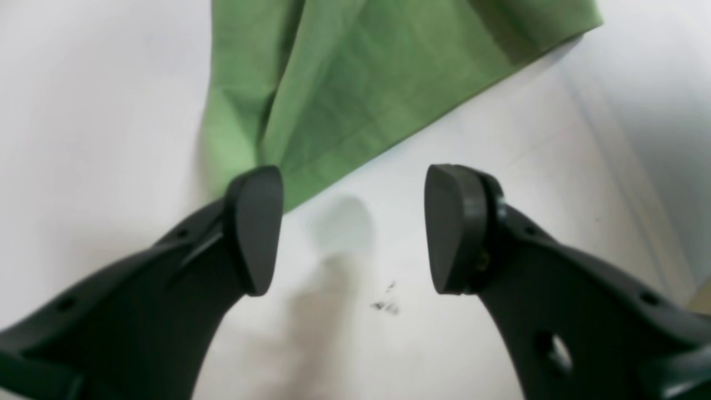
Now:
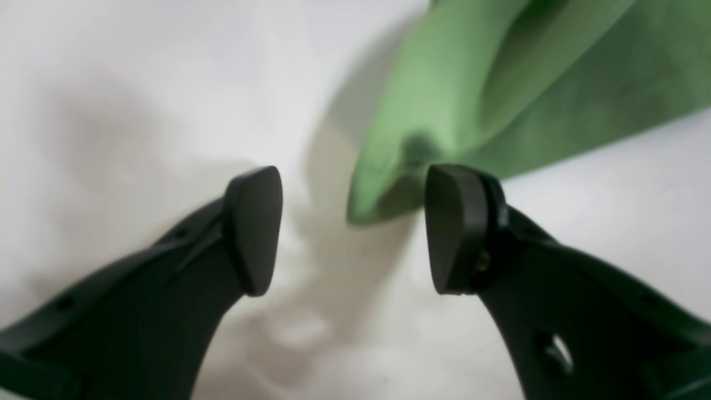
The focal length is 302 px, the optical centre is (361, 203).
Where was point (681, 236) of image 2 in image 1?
[412, 227]
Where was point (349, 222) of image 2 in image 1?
hidden
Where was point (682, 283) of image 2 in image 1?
[424, 261]
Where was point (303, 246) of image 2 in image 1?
hidden
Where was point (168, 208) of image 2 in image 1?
[42, 290]
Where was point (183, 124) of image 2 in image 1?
[54, 222]
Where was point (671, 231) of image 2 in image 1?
[405, 225]
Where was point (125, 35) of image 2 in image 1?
[13, 167]
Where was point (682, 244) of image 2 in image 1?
[415, 232]
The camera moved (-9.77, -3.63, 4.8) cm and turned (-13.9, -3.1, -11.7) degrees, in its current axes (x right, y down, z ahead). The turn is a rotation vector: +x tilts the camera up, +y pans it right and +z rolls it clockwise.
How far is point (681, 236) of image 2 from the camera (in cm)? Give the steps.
Same point in image 1: (412, 227)
Lens distortion: small
Corrected for the turn = (412, 227) rotated by (13.9, 3.1, 11.7) degrees = (431, 165)
Disparity in x = 431 - 681 = -250 px
Pixels from centre = 431 - 361 = 70 px
Depth = (focal length · move right - pixels from centre · move ahead) / disparity = (302 · (-9.77) - 70 · 4.8) / (-250) = (-2950.54 - 336) / (-250) = -3286.54 / (-250) = 13.1 cm
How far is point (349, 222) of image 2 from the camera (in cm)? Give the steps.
Same point in image 1: hidden, so can't triangulate
Depth ≈ 14.3 cm
